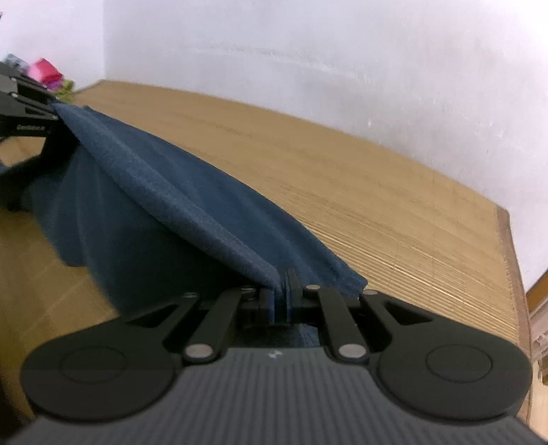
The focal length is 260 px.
How far is point (216, 340) away from point (165, 400)? Give it in mm. Leave out the unit. 24
What's the z-distance of point (165, 400) from the camera? Give it in mm. Leave out the unit. 42
camera to point (119, 353) distance pls
Give it in mm. Leave out the unit. 53
Which one's nearer, point (216, 340) or point (300, 308)? point (216, 340)
